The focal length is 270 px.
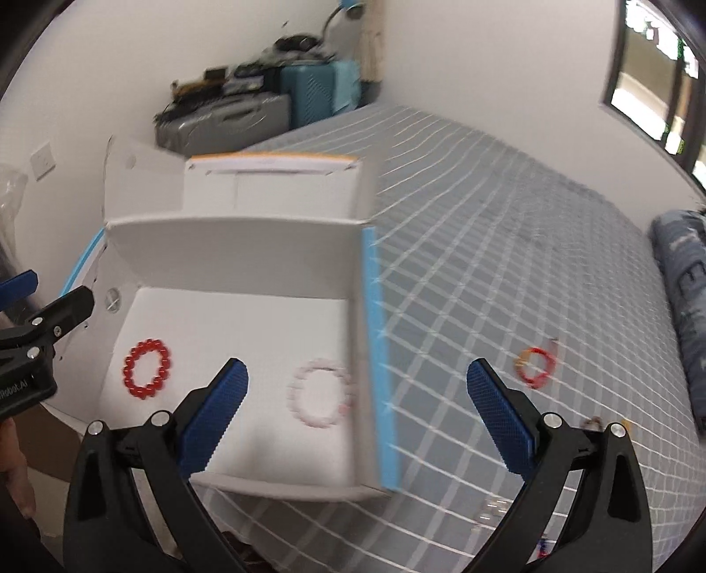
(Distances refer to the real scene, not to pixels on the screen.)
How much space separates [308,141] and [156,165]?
52.9 centimetres

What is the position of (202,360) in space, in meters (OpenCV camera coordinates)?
(-0.183, 0.085, 0.268)

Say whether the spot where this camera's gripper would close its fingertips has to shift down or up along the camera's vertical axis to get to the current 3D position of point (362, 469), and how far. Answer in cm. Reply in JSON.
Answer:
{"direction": "down", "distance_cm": 11.8}

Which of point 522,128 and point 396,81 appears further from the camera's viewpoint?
point 396,81

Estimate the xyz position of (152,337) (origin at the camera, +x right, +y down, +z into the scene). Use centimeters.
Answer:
(-26.9, 6.6, 27.2)

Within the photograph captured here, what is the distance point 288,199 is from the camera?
1.525 ft

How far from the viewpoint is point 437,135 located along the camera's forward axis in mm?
884

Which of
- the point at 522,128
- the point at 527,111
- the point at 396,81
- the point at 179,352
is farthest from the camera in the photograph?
the point at 396,81

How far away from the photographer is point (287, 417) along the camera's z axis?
0.25 metres

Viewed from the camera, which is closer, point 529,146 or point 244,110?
point 244,110

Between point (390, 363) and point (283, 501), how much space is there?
19.1cm

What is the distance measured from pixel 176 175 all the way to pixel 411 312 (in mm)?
484

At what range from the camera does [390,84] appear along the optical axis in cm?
102.9

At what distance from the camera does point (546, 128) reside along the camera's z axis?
30.46 inches

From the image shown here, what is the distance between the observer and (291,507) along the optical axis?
182 millimetres

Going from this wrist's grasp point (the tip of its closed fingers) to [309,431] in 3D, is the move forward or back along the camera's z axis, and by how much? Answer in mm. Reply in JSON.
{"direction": "forward", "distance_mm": 110}

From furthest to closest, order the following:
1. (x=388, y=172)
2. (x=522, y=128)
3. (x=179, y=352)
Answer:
(x=522, y=128) > (x=388, y=172) > (x=179, y=352)

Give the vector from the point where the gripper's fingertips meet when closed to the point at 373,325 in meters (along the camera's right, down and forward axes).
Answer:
(0.008, -0.009, 0.065)

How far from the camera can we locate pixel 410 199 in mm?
582

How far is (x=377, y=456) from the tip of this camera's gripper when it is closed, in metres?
0.07

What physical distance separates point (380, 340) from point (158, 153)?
0.46 meters

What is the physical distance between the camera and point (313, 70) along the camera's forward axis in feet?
2.51

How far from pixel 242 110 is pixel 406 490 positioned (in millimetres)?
992

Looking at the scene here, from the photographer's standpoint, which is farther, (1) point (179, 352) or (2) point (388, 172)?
(2) point (388, 172)

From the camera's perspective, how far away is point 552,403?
0.27 meters

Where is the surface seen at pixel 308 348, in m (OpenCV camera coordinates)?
(-0.059, 0.070, 0.300)

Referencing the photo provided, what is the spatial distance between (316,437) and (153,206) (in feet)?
1.38
